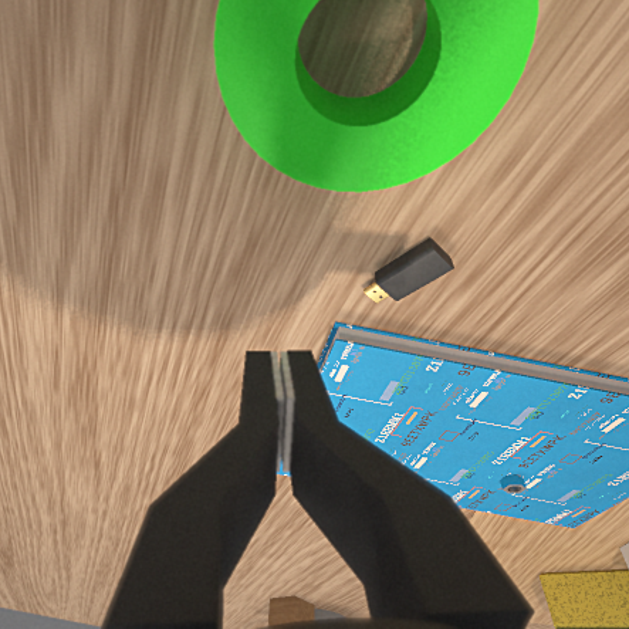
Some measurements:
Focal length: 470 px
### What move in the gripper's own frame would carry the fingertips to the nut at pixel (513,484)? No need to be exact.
5 inches right; 5 inches down; 3 inches forward

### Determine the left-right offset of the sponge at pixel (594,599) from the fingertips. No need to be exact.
9 inches right

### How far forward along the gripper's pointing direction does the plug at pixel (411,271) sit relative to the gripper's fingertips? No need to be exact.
2 inches

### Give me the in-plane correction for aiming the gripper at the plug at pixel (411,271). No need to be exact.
2 inches right; 0 inches up

